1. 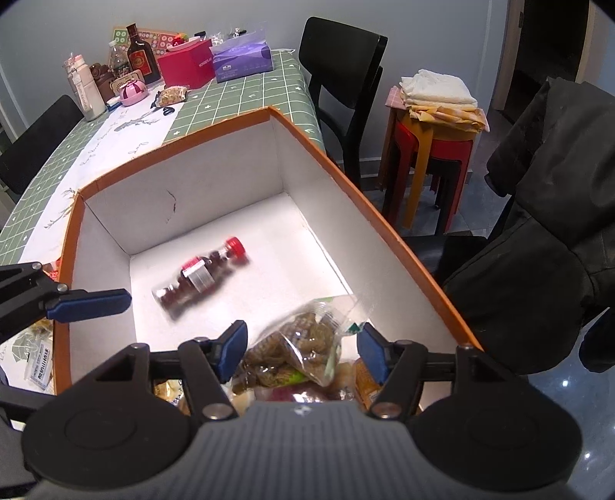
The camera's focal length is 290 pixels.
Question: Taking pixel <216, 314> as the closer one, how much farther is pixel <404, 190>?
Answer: 736 millimeters

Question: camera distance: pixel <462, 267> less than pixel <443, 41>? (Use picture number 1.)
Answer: yes

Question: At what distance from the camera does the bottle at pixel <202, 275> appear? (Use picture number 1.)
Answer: 252 millimeters

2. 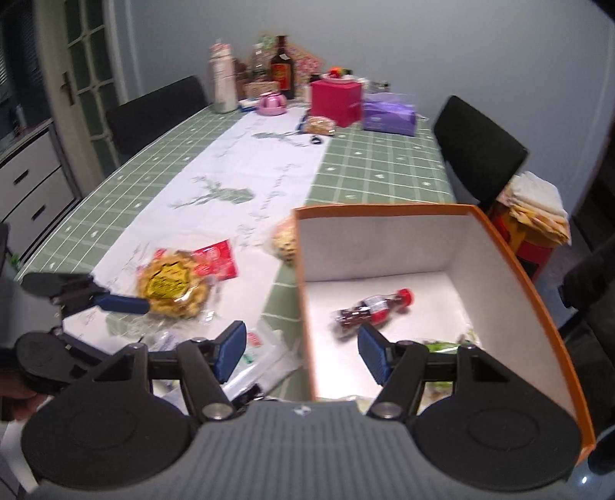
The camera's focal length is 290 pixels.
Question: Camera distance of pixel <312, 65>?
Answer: 876 millimeters

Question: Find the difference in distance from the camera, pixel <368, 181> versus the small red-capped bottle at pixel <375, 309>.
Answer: 241 millimeters

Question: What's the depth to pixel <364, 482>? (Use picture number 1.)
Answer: 35 millimeters

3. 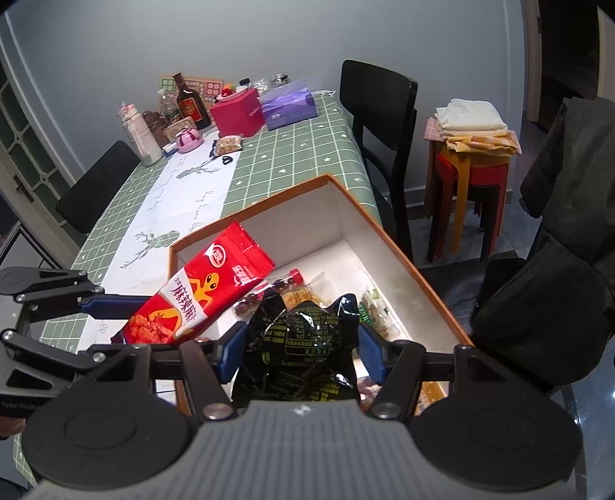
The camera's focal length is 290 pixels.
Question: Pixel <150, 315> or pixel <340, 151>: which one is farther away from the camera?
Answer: pixel <340, 151>

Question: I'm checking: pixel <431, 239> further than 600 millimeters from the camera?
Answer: yes

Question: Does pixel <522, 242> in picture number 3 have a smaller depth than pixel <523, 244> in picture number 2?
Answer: no

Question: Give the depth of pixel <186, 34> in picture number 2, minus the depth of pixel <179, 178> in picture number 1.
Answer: 571 millimeters

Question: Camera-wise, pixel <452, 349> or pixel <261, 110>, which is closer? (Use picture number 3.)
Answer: pixel <452, 349>

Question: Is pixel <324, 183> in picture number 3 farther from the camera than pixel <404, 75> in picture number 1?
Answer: no

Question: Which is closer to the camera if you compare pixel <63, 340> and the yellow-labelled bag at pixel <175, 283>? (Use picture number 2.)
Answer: pixel <63, 340>

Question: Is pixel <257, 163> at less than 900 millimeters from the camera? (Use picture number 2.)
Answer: yes

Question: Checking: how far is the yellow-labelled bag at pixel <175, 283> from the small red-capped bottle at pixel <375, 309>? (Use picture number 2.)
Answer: 228 millimeters

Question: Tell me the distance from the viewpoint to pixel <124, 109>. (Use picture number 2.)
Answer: 674 millimeters

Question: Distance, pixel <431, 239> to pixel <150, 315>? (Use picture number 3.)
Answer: 1156 millimeters

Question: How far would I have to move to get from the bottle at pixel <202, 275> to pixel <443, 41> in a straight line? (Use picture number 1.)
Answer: 1191 millimeters

